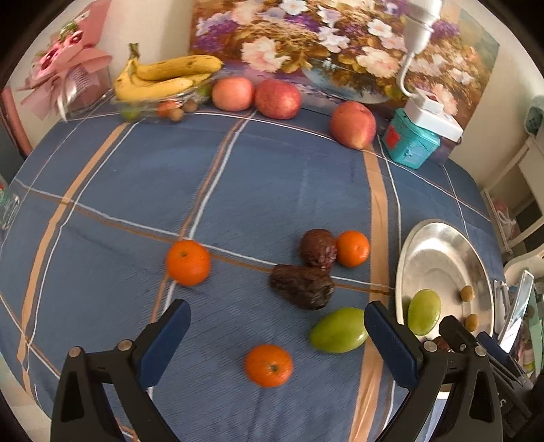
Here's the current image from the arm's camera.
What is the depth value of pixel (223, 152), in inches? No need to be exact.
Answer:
Pixel (223, 152) sits about 10 in away.
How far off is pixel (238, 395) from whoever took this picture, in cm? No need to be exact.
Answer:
Pixel (238, 395) sits about 14 cm away.
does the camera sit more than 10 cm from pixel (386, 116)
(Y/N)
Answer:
Y
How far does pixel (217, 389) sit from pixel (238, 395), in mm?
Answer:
Roughly 19 mm in a straight line.
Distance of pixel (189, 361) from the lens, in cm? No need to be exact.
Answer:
I'd estimate 14 cm.
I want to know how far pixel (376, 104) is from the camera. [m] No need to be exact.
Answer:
It's about 0.29 m away.
